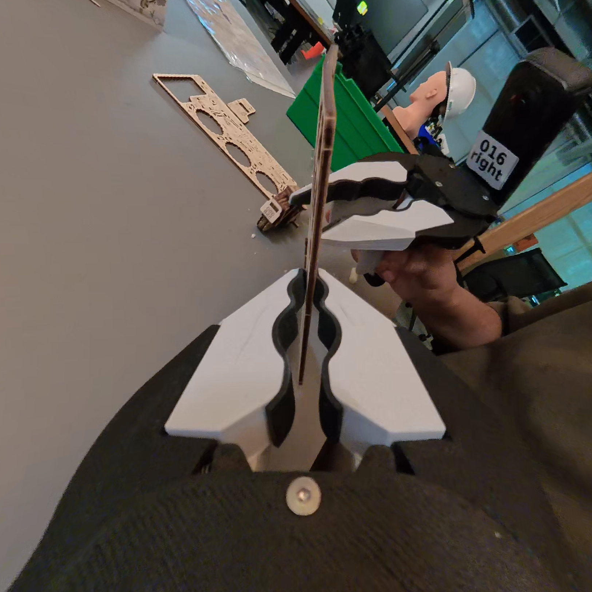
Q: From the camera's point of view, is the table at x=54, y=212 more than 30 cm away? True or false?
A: False
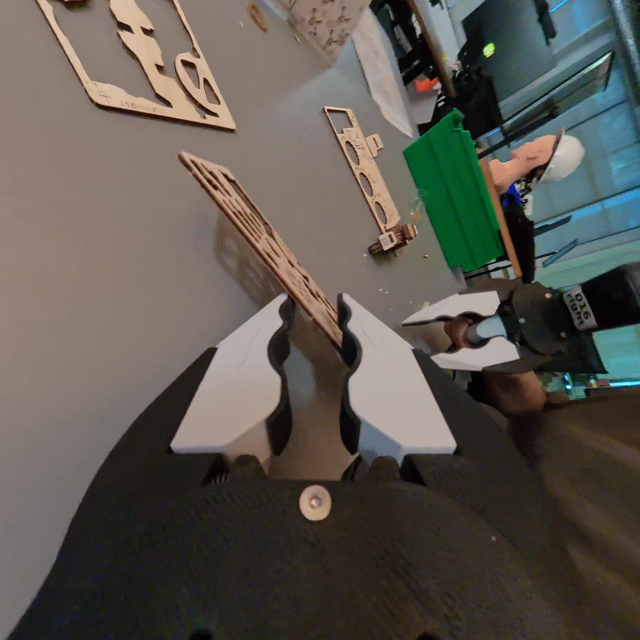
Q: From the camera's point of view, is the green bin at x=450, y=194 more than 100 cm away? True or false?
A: False
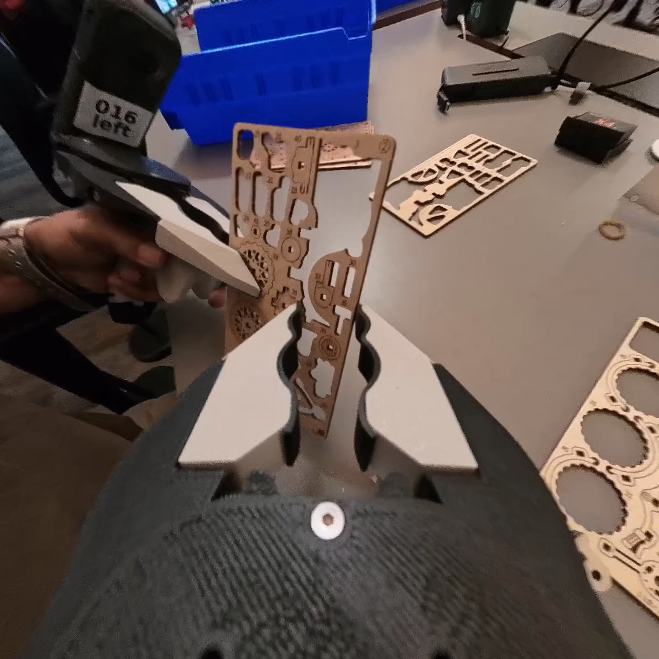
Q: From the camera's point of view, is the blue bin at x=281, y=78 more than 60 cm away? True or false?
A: False
